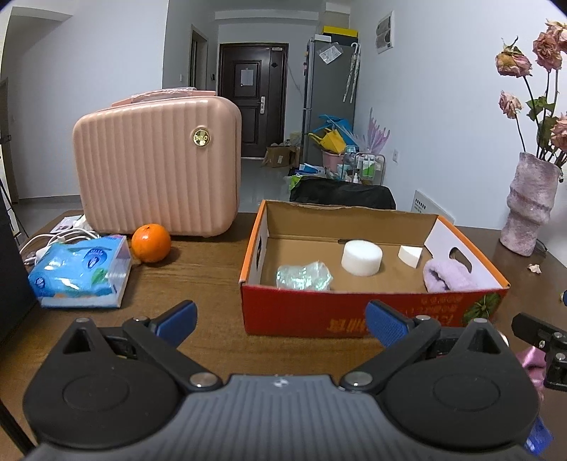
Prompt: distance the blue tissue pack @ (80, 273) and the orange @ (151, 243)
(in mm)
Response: 122 millimetres

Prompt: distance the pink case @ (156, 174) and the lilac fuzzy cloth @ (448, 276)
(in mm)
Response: 455 millimetres

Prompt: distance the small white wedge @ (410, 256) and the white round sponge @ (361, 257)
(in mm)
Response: 106 millimetres

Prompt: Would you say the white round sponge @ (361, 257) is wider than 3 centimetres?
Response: yes

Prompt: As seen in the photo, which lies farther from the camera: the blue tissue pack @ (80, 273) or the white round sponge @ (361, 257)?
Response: the white round sponge

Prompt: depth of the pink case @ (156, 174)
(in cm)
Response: 37.9 centimetres

